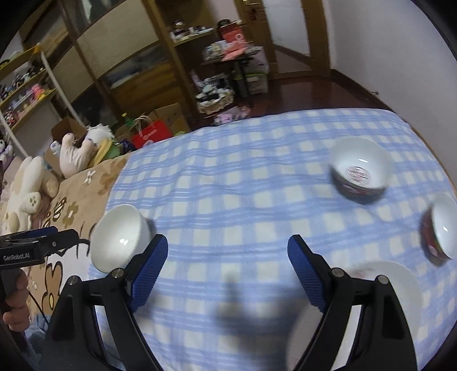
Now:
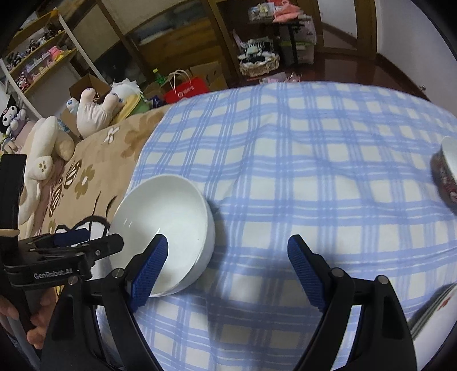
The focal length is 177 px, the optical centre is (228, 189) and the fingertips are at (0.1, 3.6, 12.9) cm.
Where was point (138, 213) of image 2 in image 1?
[108, 231]
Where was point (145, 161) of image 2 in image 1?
[113, 198]
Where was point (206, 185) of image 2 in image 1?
[149, 211]
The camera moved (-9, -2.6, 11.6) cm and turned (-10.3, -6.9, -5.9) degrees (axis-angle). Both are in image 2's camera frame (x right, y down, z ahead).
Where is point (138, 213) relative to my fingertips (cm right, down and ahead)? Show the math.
Match in image 1: (108, 231)
Lens distortion: too large to triangulate
Depth ≈ 20.7 cm
Right of the camera ≈ -11.7 cm
Down from the camera ≈ 3.2 cm
From the fingertips = (right, down, depth) - fingertips = (-11.7, 3.2, 20.7) - (0.1, 3.6, 12.9) = (-11.8, -0.4, 7.8) cm
Between the fingers? no
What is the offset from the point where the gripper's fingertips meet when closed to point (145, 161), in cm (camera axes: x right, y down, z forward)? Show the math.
Match in image 1: (113, 198)
Lens distortion: too large to triangulate
Depth ≈ 29.5 cm
Right of the camera ≈ -15.1 cm
Down from the camera ≈ -5.0 cm
From the fingertips = (right, down, depth) - fingertips = (-15.1, -5.0, 29.5) - (0.1, 3.6, 12.9) = (-15.2, -8.6, 16.6) cm
Between the fingers? no
